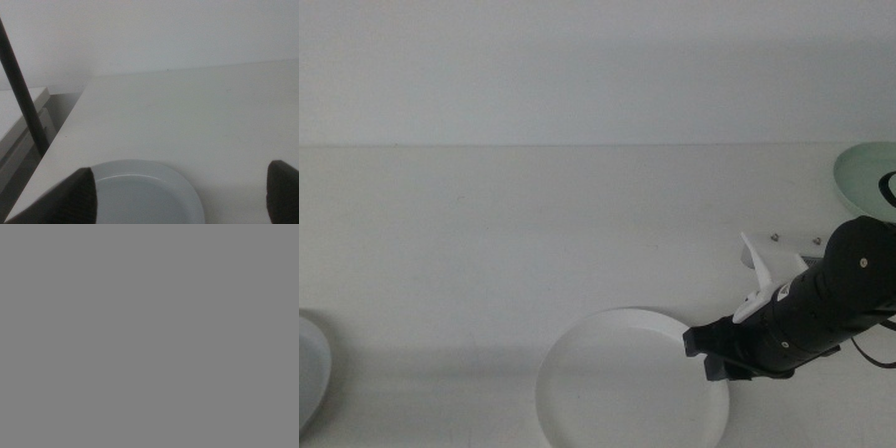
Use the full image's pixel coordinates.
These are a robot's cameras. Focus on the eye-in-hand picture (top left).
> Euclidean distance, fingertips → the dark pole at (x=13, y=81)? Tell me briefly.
The fingertips are 35.4 cm from the dark pole at (x=13, y=81).
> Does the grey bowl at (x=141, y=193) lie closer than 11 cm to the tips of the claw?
No
